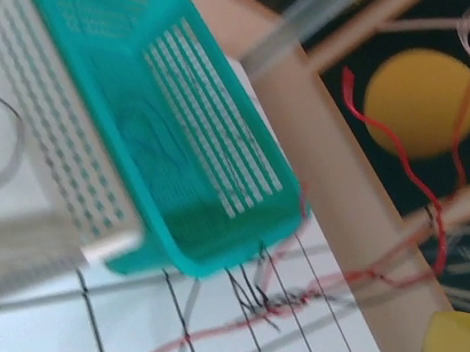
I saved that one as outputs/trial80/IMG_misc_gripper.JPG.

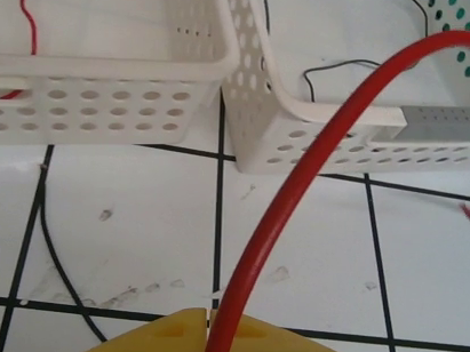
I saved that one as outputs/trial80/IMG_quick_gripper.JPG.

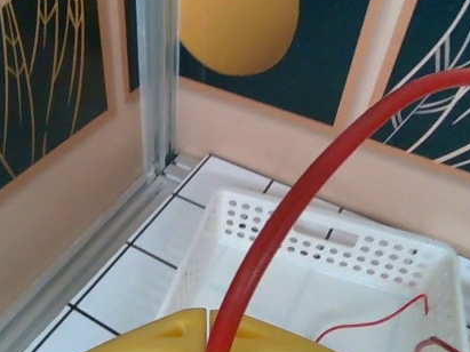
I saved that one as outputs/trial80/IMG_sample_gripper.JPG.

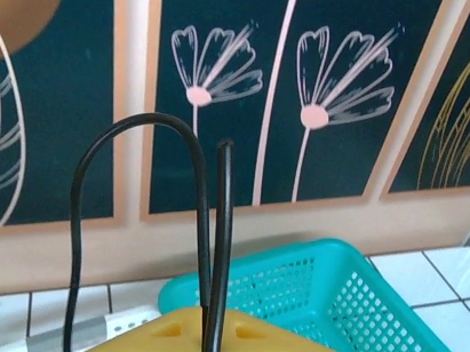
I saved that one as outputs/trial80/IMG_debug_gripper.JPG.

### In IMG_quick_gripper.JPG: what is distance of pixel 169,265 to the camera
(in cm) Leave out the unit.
23.7

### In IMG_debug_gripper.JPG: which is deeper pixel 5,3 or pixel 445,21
pixel 445,21

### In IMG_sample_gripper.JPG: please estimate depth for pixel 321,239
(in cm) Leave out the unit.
49.7

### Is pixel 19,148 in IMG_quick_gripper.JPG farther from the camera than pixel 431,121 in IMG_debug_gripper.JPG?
No.

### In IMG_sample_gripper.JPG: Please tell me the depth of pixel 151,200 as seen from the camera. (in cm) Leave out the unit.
60.1

